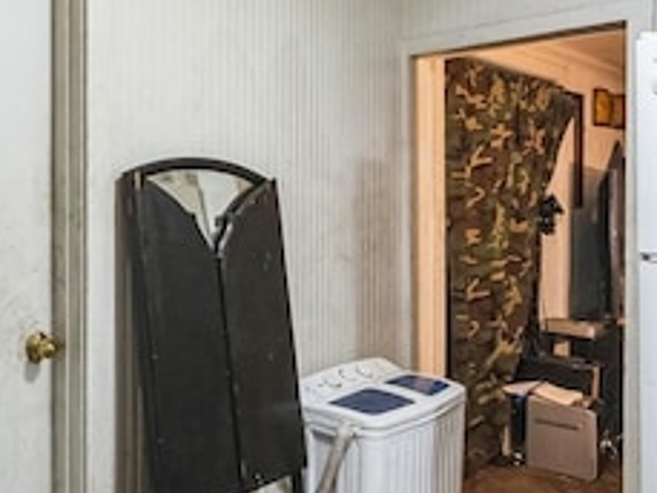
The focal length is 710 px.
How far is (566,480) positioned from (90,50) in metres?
3.10

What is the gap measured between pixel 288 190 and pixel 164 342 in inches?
33.2

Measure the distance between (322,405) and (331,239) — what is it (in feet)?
2.20

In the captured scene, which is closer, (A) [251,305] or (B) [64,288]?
(B) [64,288]

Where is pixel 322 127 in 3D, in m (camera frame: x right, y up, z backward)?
(-0.05, 0.44, -2.70)

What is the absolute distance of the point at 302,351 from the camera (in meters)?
2.63

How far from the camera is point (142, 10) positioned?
6.28 ft

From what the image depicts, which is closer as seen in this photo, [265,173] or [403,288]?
[265,173]

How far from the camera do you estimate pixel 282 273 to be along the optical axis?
2357 mm

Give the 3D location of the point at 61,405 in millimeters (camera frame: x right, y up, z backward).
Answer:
(-726, -434, -1846)

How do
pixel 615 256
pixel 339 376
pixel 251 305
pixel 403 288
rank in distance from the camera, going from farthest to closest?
pixel 615 256 → pixel 403 288 → pixel 339 376 → pixel 251 305

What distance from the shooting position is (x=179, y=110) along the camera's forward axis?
2.05m

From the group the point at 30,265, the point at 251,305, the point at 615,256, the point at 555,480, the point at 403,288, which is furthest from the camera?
the point at 615,256

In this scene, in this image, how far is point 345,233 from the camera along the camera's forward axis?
2.85 m

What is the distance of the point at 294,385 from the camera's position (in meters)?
2.35

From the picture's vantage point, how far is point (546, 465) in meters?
3.95

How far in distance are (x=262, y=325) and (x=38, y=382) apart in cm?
71

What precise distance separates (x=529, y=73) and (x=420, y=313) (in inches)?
71.7

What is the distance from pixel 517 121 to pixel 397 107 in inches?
52.4

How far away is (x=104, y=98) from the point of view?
1797mm

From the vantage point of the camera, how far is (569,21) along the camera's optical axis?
9.20 ft

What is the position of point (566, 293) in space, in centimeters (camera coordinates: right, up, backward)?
(139, -27, -510)
